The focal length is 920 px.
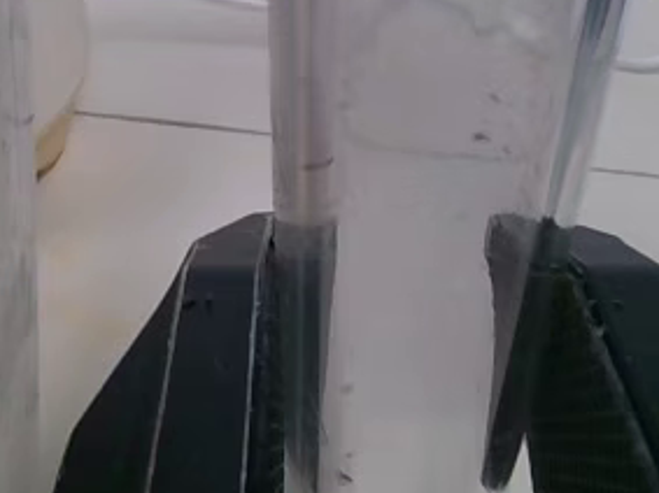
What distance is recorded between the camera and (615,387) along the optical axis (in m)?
0.07

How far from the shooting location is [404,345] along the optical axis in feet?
0.26

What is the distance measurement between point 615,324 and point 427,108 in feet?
0.07

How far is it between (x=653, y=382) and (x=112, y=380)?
0.04 metres

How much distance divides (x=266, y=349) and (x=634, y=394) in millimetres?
27

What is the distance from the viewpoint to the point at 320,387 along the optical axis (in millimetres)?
82

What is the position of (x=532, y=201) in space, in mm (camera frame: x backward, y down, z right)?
(-74, -4, 16)

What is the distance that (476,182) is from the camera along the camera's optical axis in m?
0.07

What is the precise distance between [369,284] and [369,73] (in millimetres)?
18

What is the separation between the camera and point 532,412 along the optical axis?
86 mm

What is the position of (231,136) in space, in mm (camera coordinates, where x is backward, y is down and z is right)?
(-289, -35, -31)

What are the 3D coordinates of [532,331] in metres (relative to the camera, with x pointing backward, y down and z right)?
(-0.081, 0.007, 0.017)

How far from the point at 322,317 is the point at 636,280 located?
0.086 ft

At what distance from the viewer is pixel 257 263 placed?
81 mm

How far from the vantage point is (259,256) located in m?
0.08

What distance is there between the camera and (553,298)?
0.264 feet

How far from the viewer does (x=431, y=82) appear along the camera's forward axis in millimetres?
70
